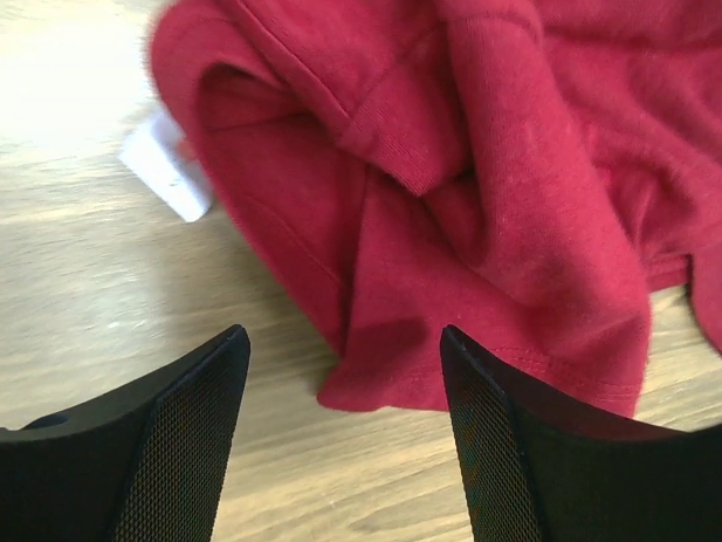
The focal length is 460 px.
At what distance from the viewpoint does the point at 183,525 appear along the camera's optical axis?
9.4 cm

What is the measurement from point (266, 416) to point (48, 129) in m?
0.116

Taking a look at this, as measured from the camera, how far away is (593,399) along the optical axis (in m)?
0.167

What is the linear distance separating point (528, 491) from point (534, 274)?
6.9 cm

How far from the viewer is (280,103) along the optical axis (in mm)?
130

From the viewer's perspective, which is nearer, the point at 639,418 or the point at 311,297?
the point at 311,297

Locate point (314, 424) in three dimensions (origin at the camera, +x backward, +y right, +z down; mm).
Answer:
(-176, -18, 59)

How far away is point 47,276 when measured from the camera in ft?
0.453

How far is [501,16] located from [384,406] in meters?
0.139

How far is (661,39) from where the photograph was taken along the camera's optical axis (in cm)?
14.1

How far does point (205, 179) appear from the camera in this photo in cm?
14.0

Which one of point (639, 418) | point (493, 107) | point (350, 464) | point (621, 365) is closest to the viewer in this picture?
point (493, 107)

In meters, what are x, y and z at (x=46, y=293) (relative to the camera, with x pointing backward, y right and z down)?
(-0.139, -0.097, 0.007)

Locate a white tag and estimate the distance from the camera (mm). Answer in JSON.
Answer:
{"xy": [171, 166], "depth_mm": 137}

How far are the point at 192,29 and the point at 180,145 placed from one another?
0.126 feet

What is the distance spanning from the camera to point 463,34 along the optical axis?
0.101 meters

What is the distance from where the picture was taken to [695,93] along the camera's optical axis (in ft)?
0.481

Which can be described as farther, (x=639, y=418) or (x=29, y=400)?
(x=639, y=418)
